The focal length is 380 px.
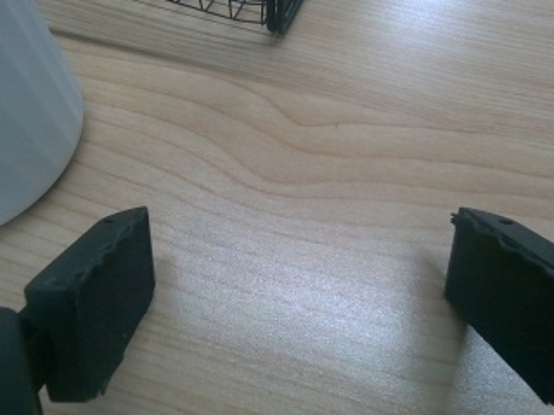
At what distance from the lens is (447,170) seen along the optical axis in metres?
0.122

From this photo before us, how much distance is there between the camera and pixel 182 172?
0.394 feet

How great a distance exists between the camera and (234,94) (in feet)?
0.448

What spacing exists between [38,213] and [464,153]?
13.7cm

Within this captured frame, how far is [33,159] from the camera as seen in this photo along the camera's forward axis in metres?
0.101

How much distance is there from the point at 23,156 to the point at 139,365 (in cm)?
6.3

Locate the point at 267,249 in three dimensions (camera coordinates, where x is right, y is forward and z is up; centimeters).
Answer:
(-0.3, 10.8, -1.2)

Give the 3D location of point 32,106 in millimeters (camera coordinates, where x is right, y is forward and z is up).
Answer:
(-63, 95, 26)

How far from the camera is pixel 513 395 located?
9.1 cm

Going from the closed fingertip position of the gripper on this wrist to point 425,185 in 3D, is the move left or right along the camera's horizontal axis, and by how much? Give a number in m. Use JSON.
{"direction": "right", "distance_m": 0.041}

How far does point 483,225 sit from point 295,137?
0.219 feet

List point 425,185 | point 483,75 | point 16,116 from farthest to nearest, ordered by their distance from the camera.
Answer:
point 483,75
point 425,185
point 16,116

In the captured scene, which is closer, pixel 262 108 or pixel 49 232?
pixel 49 232

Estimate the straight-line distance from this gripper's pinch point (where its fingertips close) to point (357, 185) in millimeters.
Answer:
24

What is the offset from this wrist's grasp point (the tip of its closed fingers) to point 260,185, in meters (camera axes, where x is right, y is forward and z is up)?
(-0.011, 0.006, 0.013)

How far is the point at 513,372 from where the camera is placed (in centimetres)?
9.4

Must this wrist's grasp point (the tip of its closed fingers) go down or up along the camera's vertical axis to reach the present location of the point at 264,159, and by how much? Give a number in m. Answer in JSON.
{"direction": "up", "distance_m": 0.022}

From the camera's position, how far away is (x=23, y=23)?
3.49 inches

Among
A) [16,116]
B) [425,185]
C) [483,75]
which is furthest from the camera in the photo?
[483,75]

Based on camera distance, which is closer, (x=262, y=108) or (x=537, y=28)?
(x=262, y=108)

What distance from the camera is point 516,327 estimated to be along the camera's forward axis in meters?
0.071

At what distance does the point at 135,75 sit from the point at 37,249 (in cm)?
7.3

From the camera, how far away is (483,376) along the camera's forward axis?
0.306 ft

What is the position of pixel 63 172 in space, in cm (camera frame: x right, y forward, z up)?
(-6.9, 11.9, 1.1)

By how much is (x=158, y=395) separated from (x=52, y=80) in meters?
0.088

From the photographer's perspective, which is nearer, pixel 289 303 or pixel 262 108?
pixel 289 303

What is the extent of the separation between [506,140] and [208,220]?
0.103 meters
